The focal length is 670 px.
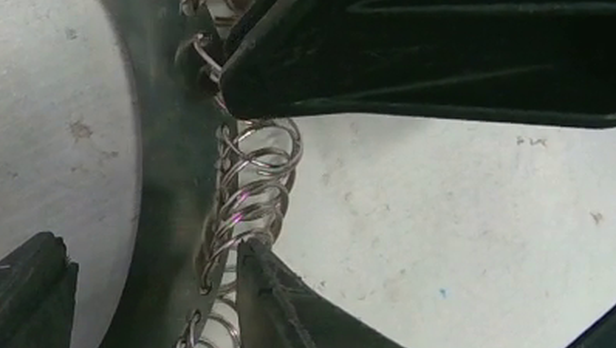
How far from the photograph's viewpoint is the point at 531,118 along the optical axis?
0.14 m

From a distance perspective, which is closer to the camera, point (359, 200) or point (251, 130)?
point (251, 130)

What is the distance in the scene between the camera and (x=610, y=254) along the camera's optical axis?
0.28 m

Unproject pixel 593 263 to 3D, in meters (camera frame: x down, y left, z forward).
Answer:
(0.033, -0.104, 0.274)

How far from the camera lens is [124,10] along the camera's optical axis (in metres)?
0.16

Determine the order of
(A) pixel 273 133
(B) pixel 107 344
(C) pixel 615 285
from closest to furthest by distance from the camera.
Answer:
(B) pixel 107 344, (A) pixel 273 133, (C) pixel 615 285

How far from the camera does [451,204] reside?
9.03 inches

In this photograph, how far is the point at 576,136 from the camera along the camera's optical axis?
0.26 m

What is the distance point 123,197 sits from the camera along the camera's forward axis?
0.16m

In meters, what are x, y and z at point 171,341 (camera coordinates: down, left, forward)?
(0.044, 0.036, 0.174)

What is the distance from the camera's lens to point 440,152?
22.5 centimetres

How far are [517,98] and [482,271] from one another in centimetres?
11.5

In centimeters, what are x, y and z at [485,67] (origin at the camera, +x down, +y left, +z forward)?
(-2.0, -3.2, 13.4)

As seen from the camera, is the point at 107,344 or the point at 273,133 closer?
the point at 107,344

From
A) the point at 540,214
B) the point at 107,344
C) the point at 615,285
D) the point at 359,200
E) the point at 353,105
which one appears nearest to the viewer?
the point at 353,105

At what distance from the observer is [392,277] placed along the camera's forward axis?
218 millimetres

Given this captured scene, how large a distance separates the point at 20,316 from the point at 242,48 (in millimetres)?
70

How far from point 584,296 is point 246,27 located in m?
0.18

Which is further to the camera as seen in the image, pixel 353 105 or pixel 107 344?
pixel 107 344

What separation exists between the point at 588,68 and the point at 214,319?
0.353 feet

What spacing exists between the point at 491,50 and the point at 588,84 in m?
0.02

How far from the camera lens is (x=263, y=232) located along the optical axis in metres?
0.19

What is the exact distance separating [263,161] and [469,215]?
82 millimetres
